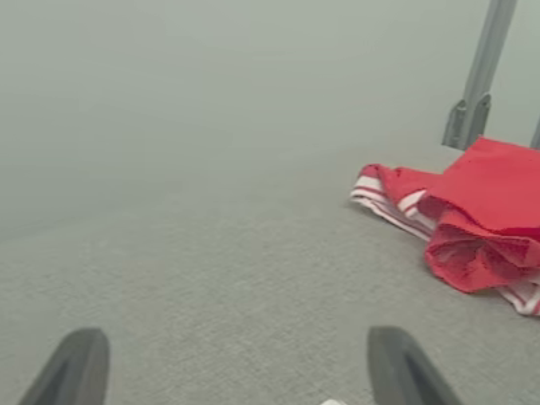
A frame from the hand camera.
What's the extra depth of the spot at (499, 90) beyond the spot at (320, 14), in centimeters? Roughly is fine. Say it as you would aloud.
thirty-one centimetres
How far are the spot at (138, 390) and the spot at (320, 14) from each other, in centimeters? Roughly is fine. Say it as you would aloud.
seventy centimetres
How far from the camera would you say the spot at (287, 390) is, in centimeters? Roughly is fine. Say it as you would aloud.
twenty-seven centimetres
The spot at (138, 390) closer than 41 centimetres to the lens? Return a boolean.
true
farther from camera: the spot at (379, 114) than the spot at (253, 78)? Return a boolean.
true
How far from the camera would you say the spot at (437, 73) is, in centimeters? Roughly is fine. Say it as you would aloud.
one hundred nine centimetres
